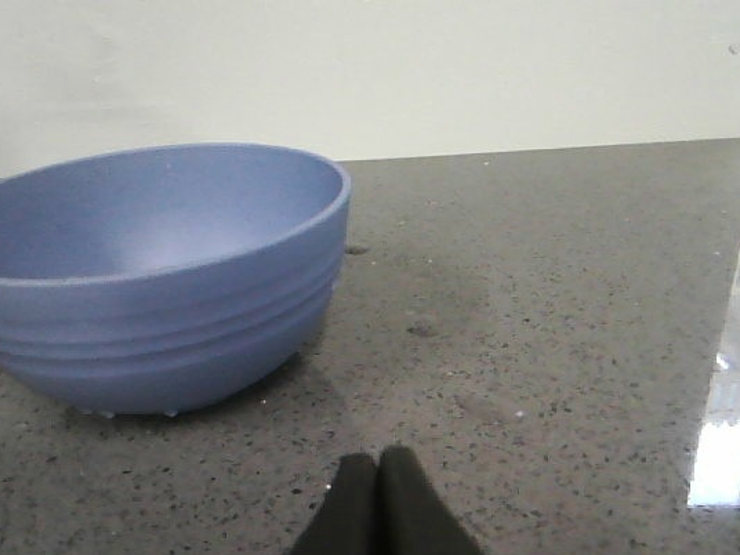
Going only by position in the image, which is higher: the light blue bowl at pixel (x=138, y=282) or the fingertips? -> The light blue bowl at pixel (x=138, y=282).
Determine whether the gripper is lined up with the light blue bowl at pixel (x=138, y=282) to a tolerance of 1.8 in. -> No.
